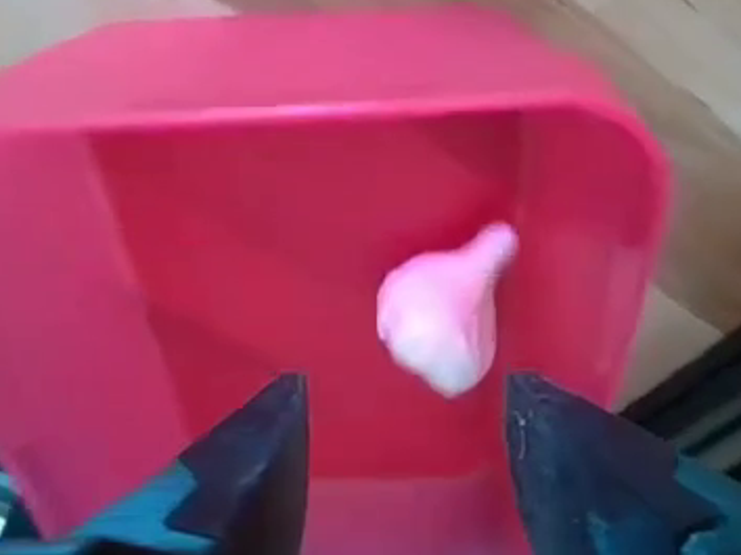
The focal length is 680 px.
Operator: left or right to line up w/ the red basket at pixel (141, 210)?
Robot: I'd say left.
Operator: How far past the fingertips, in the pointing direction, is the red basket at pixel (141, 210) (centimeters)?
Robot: The red basket at pixel (141, 210) is 8.1 centimeters ahead.
